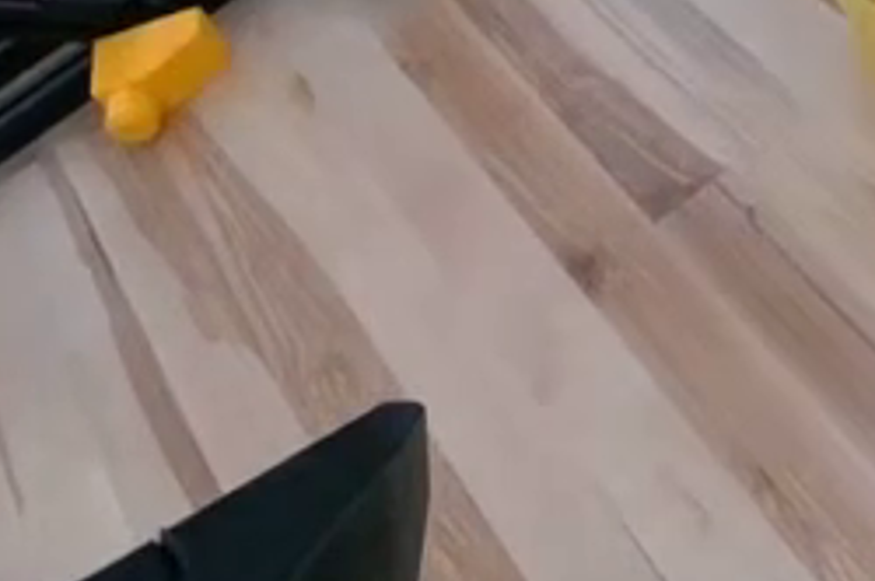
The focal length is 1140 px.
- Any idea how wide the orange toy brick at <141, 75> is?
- 0.046 meters.
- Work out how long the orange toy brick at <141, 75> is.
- 0.072 meters.
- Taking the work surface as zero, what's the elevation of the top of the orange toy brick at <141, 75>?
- 0.029 meters.
